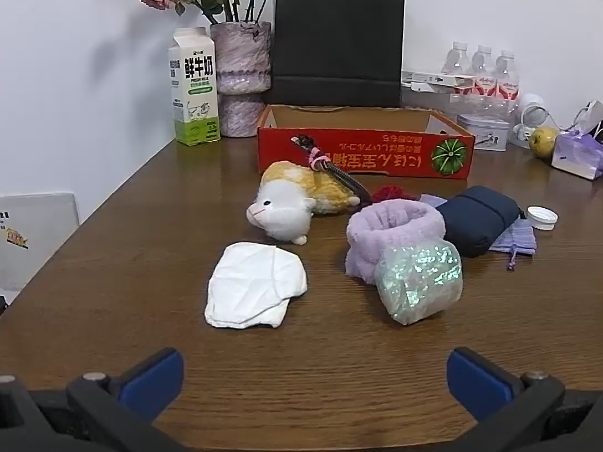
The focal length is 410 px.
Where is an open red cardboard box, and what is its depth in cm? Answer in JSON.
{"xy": [366, 152], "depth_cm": 58.6}
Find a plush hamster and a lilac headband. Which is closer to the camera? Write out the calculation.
Plush hamster: at (291, 200), depth ≈ 40.0 cm
Lilac headband: at (394, 235), depth ≈ 32.8 cm
Compare the depths: 32.8 < 40.0
Closer: lilac headband
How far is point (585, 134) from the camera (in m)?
0.702
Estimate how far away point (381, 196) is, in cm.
44.9
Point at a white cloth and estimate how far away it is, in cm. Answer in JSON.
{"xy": [256, 283], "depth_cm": 32.7}
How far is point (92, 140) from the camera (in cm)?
91.7
